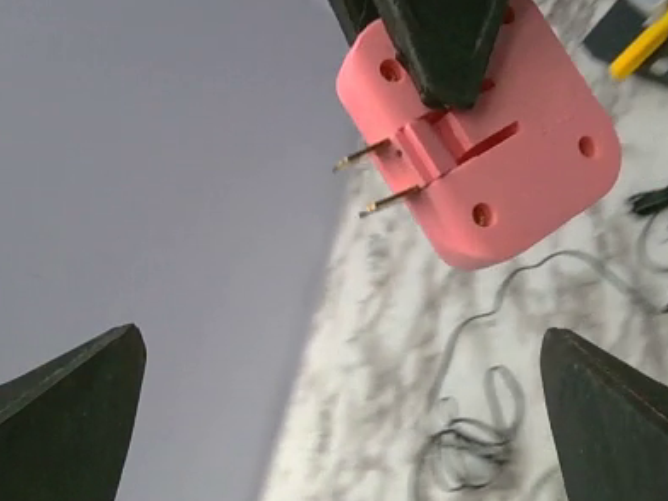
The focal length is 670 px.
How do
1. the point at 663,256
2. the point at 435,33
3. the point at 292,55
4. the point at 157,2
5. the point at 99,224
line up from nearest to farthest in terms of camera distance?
1. the point at 435,33
2. the point at 663,256
3. the point at 99,224
4. the point at 157,2
5. the point at 292,55

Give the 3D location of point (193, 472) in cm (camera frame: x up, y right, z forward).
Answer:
(-24.6, -15.5, 74.2)

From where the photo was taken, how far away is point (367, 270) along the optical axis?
83.6 cm

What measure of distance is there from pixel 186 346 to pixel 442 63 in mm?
655

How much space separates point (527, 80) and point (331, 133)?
0.816 metres

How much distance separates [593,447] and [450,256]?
0.060 meters

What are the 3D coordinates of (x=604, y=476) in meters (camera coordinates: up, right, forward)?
(-0.038, 0.045, 0.108)

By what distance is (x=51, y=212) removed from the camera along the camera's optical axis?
2.247ft

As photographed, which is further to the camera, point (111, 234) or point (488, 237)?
point (111, 234)

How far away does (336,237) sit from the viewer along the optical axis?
92.2cm

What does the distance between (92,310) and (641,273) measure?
529 mm

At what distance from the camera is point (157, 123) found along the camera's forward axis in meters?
0.780

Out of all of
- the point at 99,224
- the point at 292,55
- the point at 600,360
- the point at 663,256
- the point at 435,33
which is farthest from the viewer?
the point at 292,55

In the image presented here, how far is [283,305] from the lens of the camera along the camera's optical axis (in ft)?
2.831

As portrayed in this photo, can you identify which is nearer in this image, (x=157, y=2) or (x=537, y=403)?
(x=537, y=403)

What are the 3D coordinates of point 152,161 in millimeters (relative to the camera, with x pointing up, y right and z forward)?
(101, -205, 770)

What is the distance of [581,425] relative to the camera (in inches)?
4.72

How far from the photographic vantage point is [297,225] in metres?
0.900

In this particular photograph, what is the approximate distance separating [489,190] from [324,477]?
2.032ft

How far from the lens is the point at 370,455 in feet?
2.237

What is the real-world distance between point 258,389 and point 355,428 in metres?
0.153

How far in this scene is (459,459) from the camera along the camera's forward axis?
599 millimetres

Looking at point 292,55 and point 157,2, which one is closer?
point 157,2
